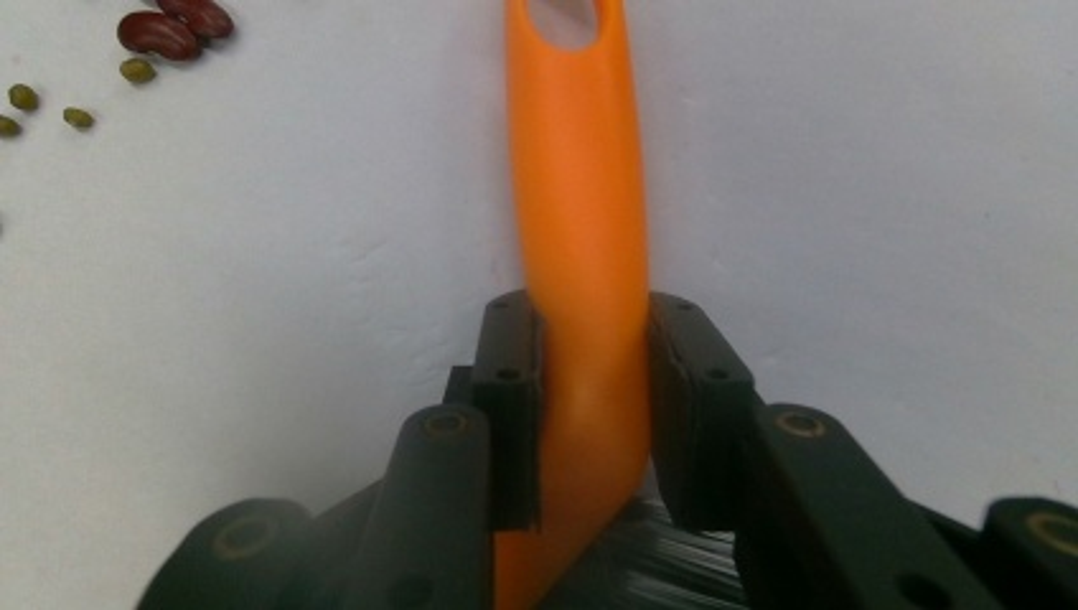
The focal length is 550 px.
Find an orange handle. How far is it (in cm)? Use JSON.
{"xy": [573, 133], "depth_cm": 8.7}
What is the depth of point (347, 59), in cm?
11.8
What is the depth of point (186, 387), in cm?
10.8
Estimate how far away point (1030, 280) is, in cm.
11.4
